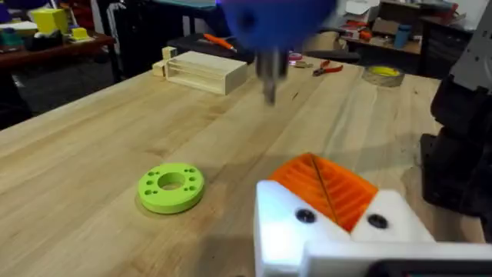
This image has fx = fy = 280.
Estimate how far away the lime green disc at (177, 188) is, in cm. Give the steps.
Physical span ~ 8.5 cm
Endpoints: (138, 188), (203, 188)
Span in pixels = 203 - 138 = 65 px
Depth = focal length * physical span / span in pixels = 280 * 8.5 / 65 = 36.6 cm
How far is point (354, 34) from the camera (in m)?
1.83
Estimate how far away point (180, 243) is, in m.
0.33
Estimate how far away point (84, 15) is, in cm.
362.8
